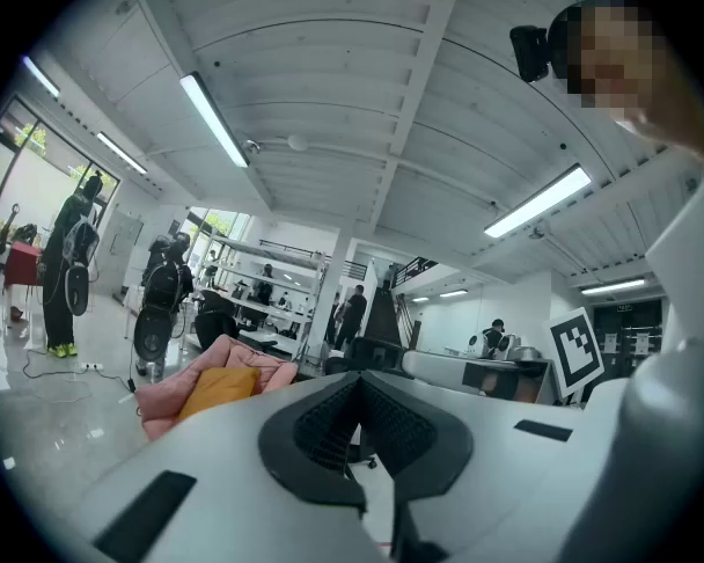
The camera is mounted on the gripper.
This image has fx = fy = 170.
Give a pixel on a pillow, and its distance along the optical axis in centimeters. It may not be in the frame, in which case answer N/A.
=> 221,388, 75 cm
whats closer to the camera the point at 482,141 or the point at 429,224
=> the point at 482,141
